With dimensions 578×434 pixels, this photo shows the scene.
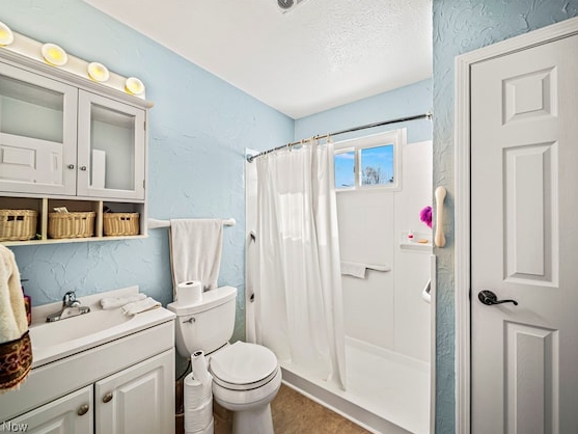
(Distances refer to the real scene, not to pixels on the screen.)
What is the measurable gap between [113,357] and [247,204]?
140 centimetres

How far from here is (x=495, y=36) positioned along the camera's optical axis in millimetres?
1005

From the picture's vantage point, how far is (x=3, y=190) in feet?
3.30

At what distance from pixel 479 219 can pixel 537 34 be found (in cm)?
76

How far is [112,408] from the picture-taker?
109 centimetres

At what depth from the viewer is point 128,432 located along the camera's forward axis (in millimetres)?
1130

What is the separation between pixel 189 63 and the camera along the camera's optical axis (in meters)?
1.80

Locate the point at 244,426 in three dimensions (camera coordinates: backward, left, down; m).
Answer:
(-1.35, 0.24, 1.17)

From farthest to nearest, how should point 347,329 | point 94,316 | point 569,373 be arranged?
point 347,329 > point 94,316 > point 569,373

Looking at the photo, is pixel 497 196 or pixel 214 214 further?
pixel 214 214

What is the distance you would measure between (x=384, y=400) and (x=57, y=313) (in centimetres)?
205

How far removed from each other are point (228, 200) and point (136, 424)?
1.46 m

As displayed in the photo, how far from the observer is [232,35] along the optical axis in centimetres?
153

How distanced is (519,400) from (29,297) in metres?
2.22

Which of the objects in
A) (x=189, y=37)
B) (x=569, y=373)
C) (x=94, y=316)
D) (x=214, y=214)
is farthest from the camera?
(x=214, y=214)

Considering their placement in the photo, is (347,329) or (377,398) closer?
(377,398)

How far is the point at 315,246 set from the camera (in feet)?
5.90

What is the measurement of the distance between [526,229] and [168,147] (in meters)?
2.02

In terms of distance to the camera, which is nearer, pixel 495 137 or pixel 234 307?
pixel 495 137

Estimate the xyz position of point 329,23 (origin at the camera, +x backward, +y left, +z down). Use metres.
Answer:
(-1.39, -0.24, -1.14)

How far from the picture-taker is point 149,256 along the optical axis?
1602 mm

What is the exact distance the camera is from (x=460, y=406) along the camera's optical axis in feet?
3.50

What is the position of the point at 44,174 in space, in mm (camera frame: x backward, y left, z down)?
(-1110, 1064, -184)
